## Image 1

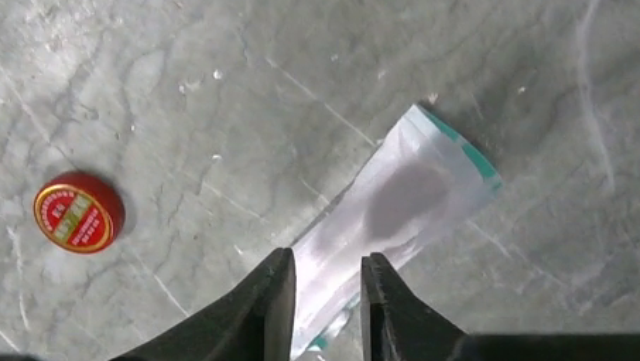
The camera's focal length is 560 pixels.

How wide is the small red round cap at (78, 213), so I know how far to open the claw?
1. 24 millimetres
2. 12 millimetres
1. 24 millimetres
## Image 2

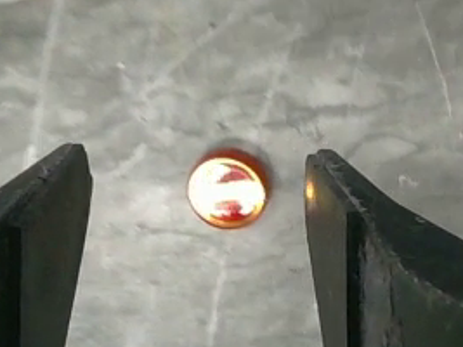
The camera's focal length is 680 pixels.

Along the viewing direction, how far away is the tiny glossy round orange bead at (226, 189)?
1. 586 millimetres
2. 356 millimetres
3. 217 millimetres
3. 217 millimetres
